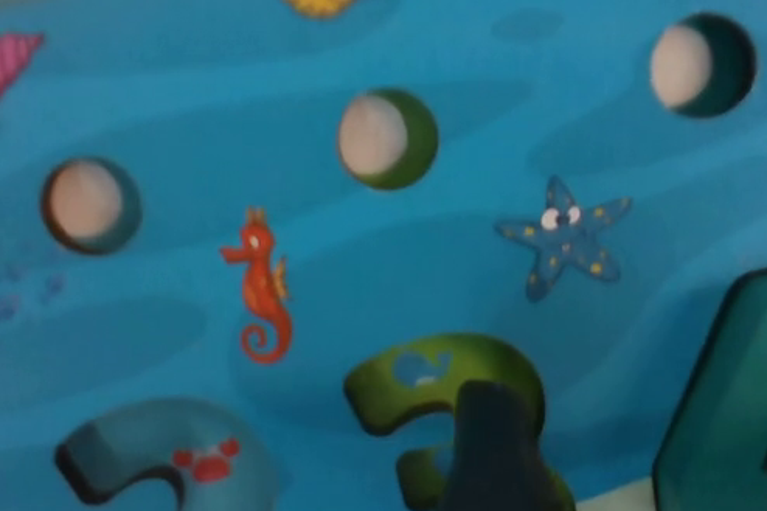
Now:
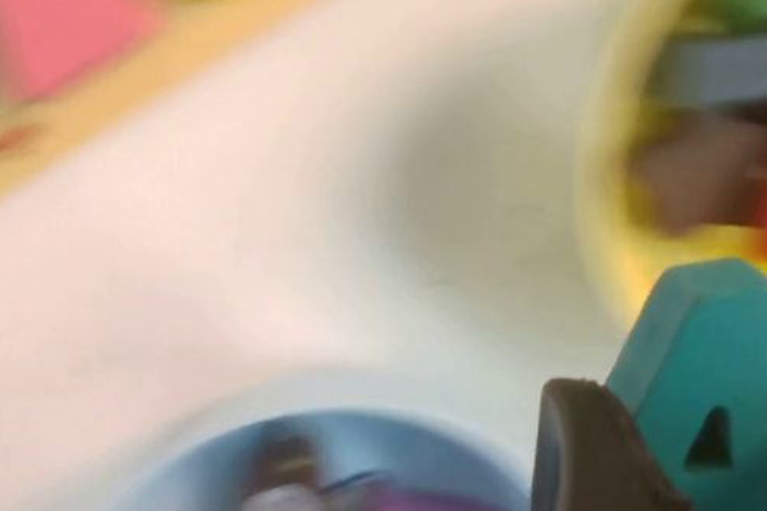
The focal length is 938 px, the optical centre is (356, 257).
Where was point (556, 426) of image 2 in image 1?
on the gripper
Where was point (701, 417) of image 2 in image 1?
moved
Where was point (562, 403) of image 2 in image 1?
on the gripper
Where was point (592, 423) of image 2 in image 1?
on the gripper
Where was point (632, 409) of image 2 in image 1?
on the gripper
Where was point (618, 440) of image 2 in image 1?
on the gripper
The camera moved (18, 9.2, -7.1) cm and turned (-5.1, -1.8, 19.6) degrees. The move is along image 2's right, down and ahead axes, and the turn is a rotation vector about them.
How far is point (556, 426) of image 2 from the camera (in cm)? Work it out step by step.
Match in image 1: it moves with the camera, so can't triangulate
Depth ≈ 10.4 cm
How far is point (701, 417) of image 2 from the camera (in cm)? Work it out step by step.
Match in image 1: it moved, so can't triangulate
Depth ≈ 11.1 cm
